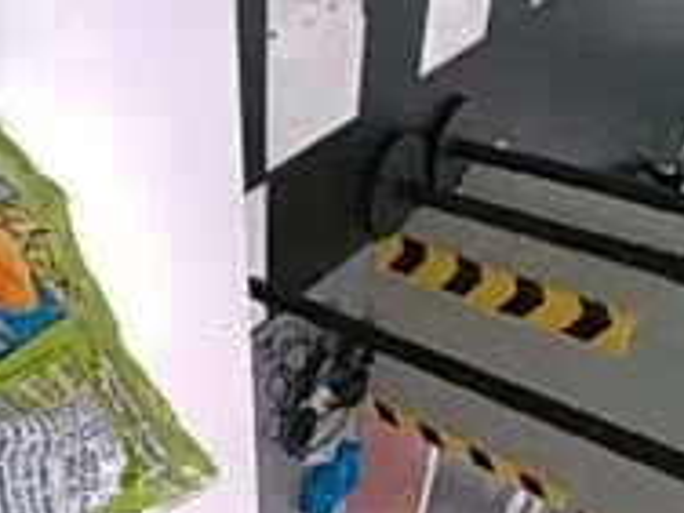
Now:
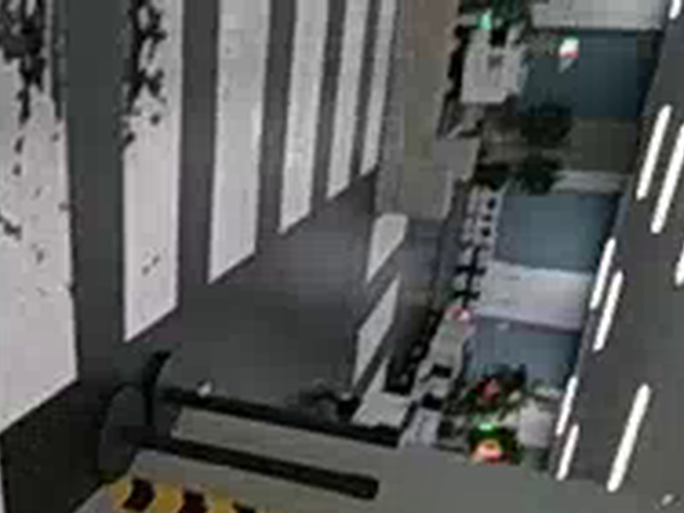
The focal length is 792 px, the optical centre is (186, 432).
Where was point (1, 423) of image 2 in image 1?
[273, 160]
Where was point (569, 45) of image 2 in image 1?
out of view
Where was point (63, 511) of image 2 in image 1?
[328, 262]
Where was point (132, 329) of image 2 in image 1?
[429, 61]
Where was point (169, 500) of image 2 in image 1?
[441, 265]
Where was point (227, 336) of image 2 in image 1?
[539, 79]
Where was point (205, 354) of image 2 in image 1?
[507, 102]
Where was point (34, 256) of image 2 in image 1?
out of view
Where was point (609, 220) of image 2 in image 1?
out of view
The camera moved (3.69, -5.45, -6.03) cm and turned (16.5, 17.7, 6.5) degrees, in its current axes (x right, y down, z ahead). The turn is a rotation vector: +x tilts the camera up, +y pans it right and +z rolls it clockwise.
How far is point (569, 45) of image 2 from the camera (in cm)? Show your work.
Same point in image 1: out of view, so can't triangulate
Estimated depth ≈ 880.4 cm
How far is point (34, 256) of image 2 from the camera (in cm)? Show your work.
Same point in image 1: out of view, so can't triangulate
Estimated depth ≈ 201.0 cm
